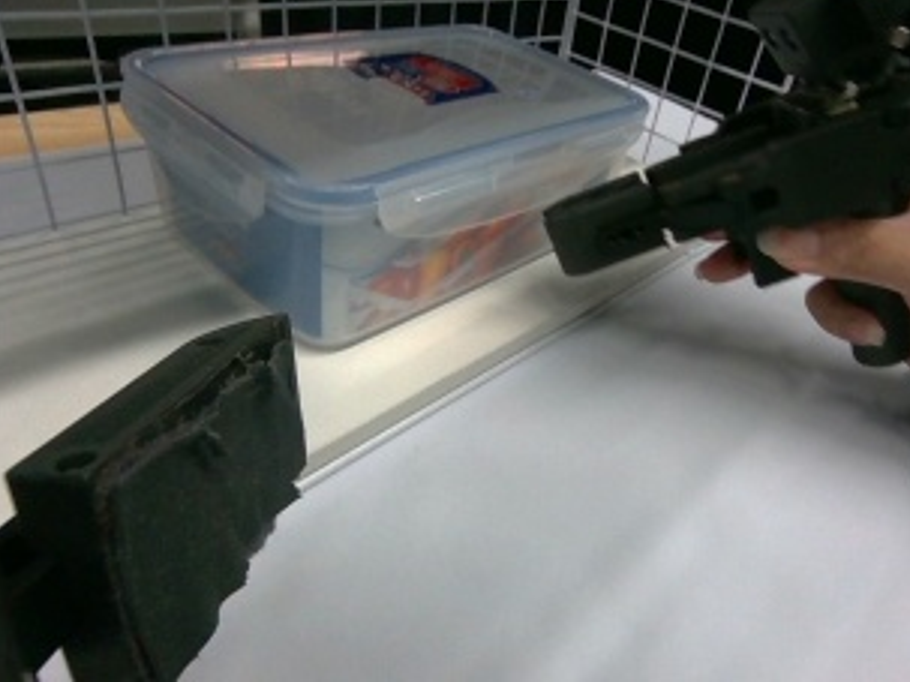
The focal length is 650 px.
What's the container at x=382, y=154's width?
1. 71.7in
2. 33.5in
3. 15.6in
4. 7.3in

4

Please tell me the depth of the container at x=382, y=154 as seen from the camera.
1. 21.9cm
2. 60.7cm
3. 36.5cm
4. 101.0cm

1

